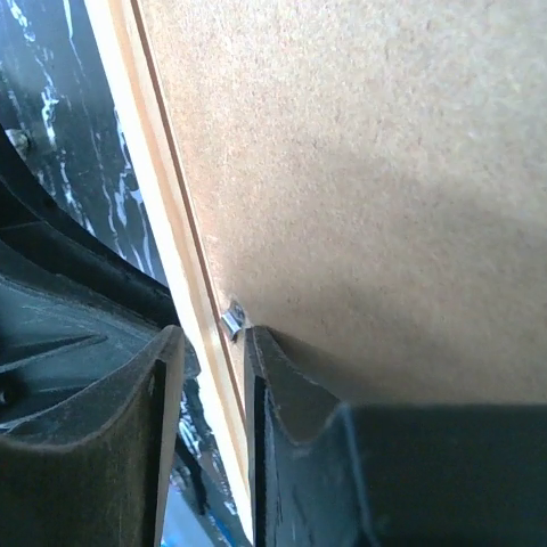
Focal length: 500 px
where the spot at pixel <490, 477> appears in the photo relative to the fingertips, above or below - below
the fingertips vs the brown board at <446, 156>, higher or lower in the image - lower
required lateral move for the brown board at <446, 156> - right
